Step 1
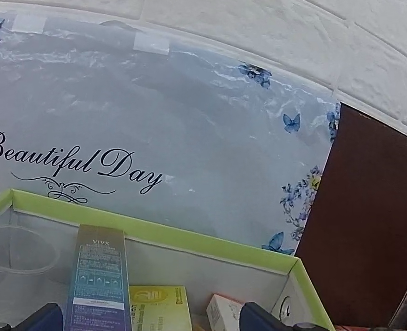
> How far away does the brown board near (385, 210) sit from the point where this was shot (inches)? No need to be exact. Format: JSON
{"answer_in": 14}
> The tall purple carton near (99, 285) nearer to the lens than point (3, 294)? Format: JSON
{"answer": true}
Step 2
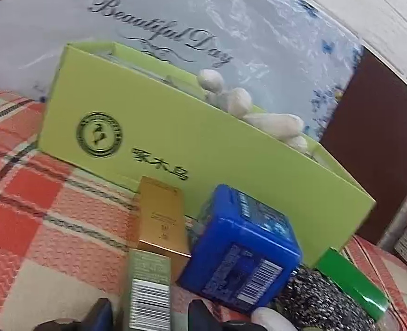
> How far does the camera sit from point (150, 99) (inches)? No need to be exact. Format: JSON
{"answer_in": 10}
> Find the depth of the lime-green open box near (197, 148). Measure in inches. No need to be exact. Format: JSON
{"answer_in": 10}
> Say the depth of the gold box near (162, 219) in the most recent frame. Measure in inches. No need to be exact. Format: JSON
{"answer_in": 8}
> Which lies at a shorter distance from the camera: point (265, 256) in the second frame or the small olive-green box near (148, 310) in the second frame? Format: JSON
{"answer": "small olive-green box near (148, 310) in the second frame"}
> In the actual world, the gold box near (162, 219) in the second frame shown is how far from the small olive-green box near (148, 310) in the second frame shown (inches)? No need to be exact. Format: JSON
{"answer_in": 3}
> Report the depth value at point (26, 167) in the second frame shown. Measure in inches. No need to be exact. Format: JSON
{"answer_in": 9}
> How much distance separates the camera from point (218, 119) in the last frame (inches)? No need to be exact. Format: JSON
{"answer_in": 10}
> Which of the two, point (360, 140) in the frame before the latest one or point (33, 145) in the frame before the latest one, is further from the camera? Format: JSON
{"answer": "point (360, 140) in the frame before the latest one"}
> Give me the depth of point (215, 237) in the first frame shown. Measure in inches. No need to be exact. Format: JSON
{"answer_in": 12}
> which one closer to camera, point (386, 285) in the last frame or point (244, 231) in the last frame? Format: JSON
{"answer": "point (244, 231) in the last frame"}
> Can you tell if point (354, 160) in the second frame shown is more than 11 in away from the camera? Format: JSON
{"answer": true}
